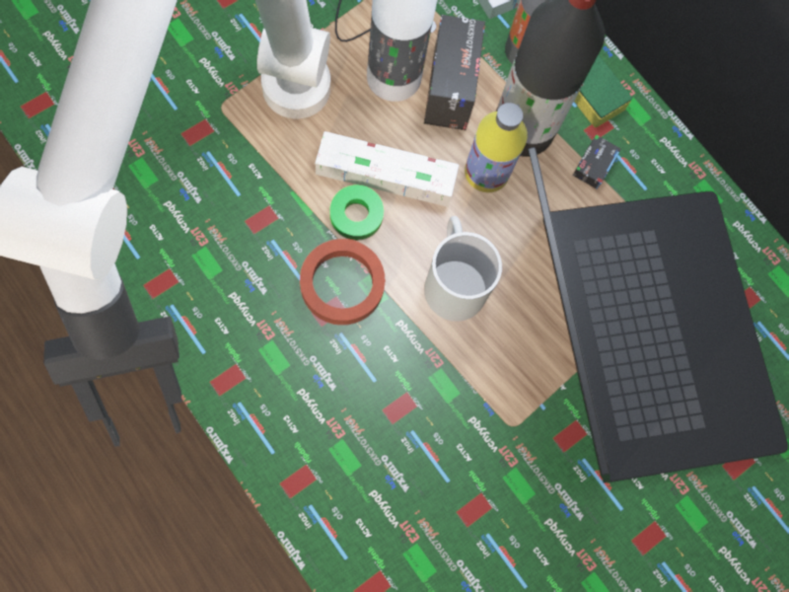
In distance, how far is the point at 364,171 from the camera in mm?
1159

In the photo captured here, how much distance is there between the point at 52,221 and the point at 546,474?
0.682m

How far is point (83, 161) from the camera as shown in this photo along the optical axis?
2.115ft

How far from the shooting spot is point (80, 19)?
123.7cm

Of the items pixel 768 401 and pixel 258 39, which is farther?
pixel 258 39

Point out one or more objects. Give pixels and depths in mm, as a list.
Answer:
- sponge (602,95): 1223 mm

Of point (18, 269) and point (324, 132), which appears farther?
point (18, 269)

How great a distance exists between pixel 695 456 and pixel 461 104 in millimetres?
529

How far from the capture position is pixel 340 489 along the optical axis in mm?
1080

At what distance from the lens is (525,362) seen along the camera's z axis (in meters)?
1.139

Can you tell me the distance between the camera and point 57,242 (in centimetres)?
65.3

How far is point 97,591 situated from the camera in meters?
1.620

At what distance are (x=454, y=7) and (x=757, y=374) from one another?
2.130ft

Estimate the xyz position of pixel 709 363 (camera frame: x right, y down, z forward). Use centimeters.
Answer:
(39.9, 8.6, 114.3)

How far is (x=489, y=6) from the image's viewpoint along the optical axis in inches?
49.77

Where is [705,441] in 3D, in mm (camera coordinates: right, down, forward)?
(384, 180, 1114)

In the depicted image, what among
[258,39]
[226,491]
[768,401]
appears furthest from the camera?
[226,491]

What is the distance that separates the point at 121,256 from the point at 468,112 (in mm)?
483
